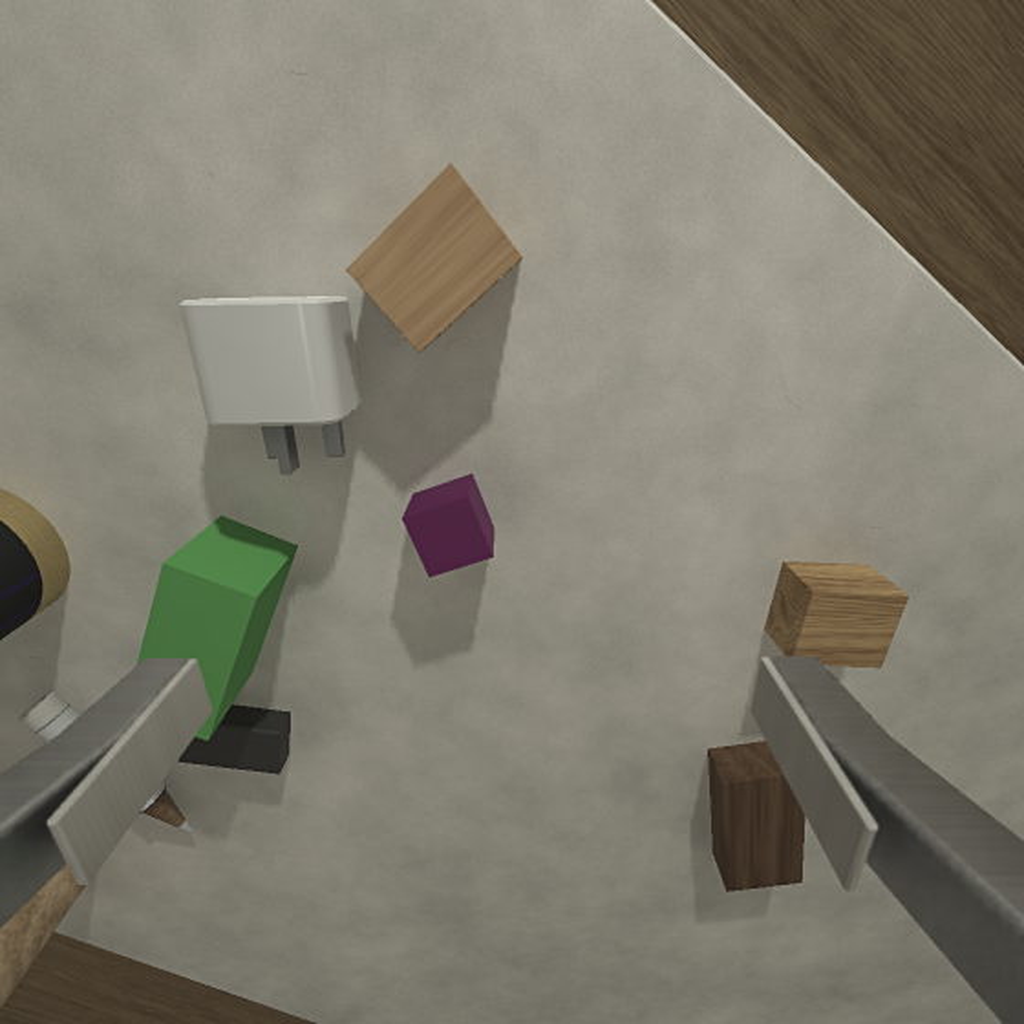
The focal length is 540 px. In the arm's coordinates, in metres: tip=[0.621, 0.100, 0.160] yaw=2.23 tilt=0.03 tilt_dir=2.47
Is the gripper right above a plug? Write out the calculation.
Plug: pixel (275, 366)
Going straight down, the gripper lands at: (492, 480)
Gap right in the picture ≈ -0.063 m
Gap up in the picture ≈ 0.050 m
Picture right, in the arm's axes = (cos(yaw), sin(yaw)) = (cos(2.23), sin(2.23)) = (-0.612, 0.790)
Picture up, in the arm's axes = (-sin(yaw), cos(yaw)) = (-0.790, -0.612)
Move = gap right × picture right + gap up × picture up = -0.063 × (-0.612, 0.790) + 0.050 × (-0.790, -0.612) = (-0.001, -0.080) m
New position = tip + move = (0.621, 0.100) + (-0.001, -0.080) = (0.620, 0.020) m
Distance to move = √((-0.001)² + (-0.080)²) = 0.080 m
Lined up (within 0.02 m)? 0.080 ≥ 0.02, so no
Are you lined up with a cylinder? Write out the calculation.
Cylinder: pixel (33, 928)
Going straight down, the gripper lands at: (492, 480)
Gap right in the picture ≈ -0.226 m
Gap up in the picture ≈ -0.210 m
Picture right, in the arm's axes = (cos(yaw), sin(yaw)) = (cos(2.23), sin(2.23)) = (-0.612, 0.790)
Picture up, in the arm's axes = (-sin(yaw), cos(yaw)) = (-0.790, -0.612)
Move = gap right × picture right + gap up × picture up = -0.226 × (-0.612, 0.790) + (-0.210) × (-0.790, -0.612) = (0.304, -0.050) m
New position = tip + move = (0.621, 0.100) + (0.304, -0.050) = (0.925, 0.050) m
Distance to move = √(0.304² + (-0.050)²) = 0.308 m
Lined up (within 0.02 m)? 0.308 ≥ 0.02, so no
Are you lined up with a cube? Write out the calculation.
Cube: pixel (450, 525)
Going straight down, the gripper lands at: (492, 480)
Gap right in the picture ≈ -0.014 m
Gap up in the picture ≈ -0.008 m
Picture right, in the arm's axes = (cos(yaw), sin(yaw)) = (cos(2.23), sin(2.23)) = (-0.612, 0.790)
Picture up, in the arm's axes = (-sin(yaw), cos(yaw)) = (-0.790, -0.612)
Move = gap right × picture right + gap up × picture up = -0.014 × (-0.612, 0.790) + (-0.008) × (-0.790, -0.612) = (0.015, -0.006) m
New position = tip + move = (0.621, 0.100) + (0.015, -0.006) = (0.636, 0.094) m
Distance to move = √(0.015² + (-0.006)²) = 0.016 m
Lined up (within 0.02 m)? 0.016 < 0.02, so yes
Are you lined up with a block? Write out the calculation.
Block: pixel (436, 260)
Going straight down, the gripper lands at: (492, 480)
Gap right in the picture ≈ -0.013 m
Gap up in the picture ≈ 0.080 m
Picture right, in the arm's axes = (cos(yaw), sin(yaw)) = (cos(2.23), sin(2.23)) = (-0.612, 0.790)
Picture up, in the arm's axes = (-sin(yaw), cos(yaw)) = (-0.790, -0.612)
Move = gap right × picture right + gap up × picture up = -0.013 × (-0.612, 0.790) + 0.080 × (-0.790, -0.612) = (-0.055, -0.059) m
New position = tip + move = (0.621, 0.100) + (-0.055, -0.059) = (0.566, 0.041) m
Distance to move = √((-0.055)² + (-0.059)²) = 0.081 m
Lined up (within 0.02 m)? 0.081 ≥ 0.02, so no
